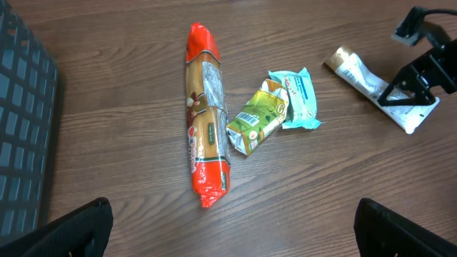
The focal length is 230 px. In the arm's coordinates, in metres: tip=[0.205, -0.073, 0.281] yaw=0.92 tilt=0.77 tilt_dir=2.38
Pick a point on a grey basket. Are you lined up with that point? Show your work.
Grey basket: pixel (31, 91)
Where the gripper would land if it went straight down: (209, 205)
Offset right in the picture ≈ -0.239 m
Offset up in the picture ≈ 0.141 m
Picture right, in the arm's axes = (cos(yaw), sin(yaw)) = (cos(0.92), sin(0.92)) = (0.606, 0.796)
Picture up, in the arm's axes = (-sin(yaw), cos(yaw)) = (-0.796, 0.606)
Move = offset right · picture right + offset up · picture up = -0.239 · (0.606, 0.796) + 0.141 · (-0.796, 0.606) = (-0.257, -0.105) m
Target = tip + move = (0.205, -0.073) + (-0.257, -0.105) = (-0.052, -0.178) m
Distance to move = √((-0.257)² + (-0.105)²) = 0.278 m
Lined up (within 0.02 m)? 0.278 ≥ 0.02, so no
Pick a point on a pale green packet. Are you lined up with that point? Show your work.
Pale green packet: pixel (302, 111)
Where the gripper would land if it went straight down: (209, 205)
Offset right in the picture ≈ 0.150 m
Offset up in the picture ≈ 0.152 m
Picture right, in the arm's axes = (cos(yaw), sin(yaw)) = (cos(0.92), sin(0.92)) = (0.606, 0.796)
Picture up, in the arm's axes = (-sin(yaw), cos(yaw)) = (-0.796, 0.606)
Move = offset right · picture right + offset up · picture up = 0.150 · (0.606, 0.796) + 0.152 · (-0.796, 0.606) = (-0.030, 0.212) m
Target = tip + move = (0.205, -0.073) + (-0.030, 0.212) = (0.175, 0.139) m
Distance to move = √((-0.030)² + 0.212²) = 0.214 m
Lined up (within 0.02 m)? 0.214 ≥ 0.02, so no
